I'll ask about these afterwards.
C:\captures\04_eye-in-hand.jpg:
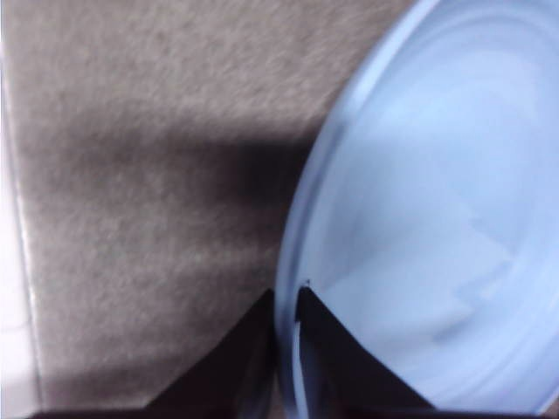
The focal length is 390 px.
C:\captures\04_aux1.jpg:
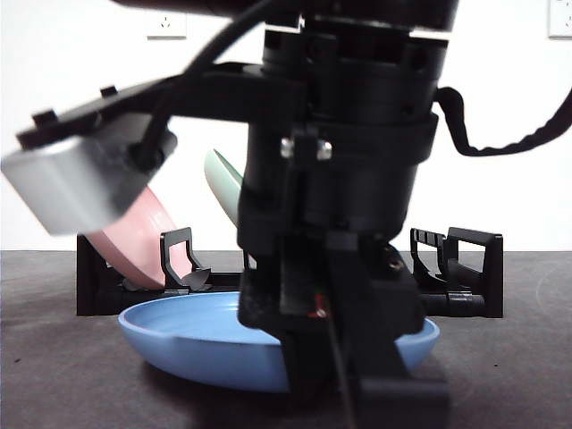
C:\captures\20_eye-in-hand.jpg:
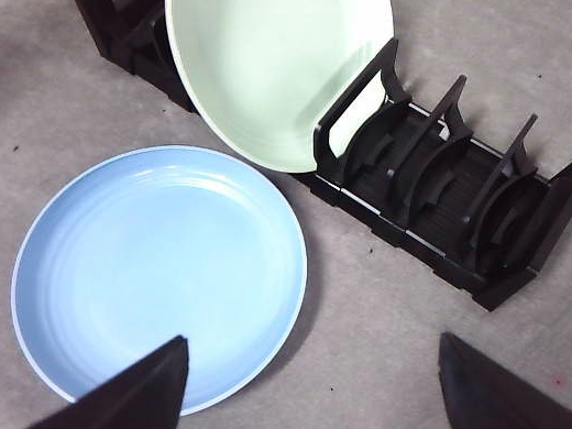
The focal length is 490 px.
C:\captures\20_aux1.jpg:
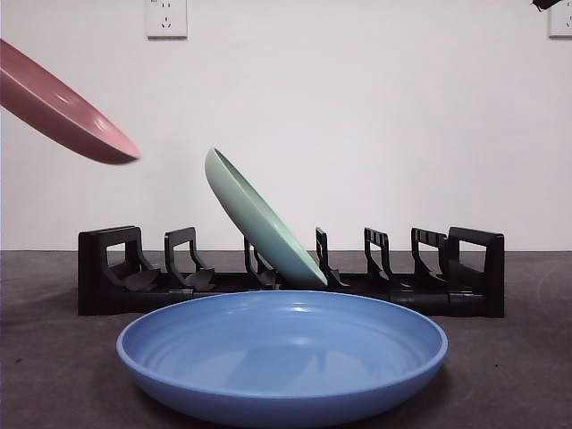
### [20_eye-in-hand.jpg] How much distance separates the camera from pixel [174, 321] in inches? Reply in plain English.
Looks like 13.8 inches.

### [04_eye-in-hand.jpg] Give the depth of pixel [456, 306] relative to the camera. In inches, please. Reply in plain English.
Roughly 6.1 inches.

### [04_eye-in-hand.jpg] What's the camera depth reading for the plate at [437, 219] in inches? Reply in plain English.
That's 5.7 inches.

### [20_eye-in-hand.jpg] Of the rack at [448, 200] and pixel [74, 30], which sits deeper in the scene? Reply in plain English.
Pixel [74, 30] is further.

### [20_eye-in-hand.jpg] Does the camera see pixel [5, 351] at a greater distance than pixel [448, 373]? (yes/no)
yes

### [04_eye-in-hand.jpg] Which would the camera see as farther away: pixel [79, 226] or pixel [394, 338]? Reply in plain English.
pixel [394, 338]

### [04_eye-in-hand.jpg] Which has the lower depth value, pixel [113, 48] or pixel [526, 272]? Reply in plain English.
pixel [113, 48]

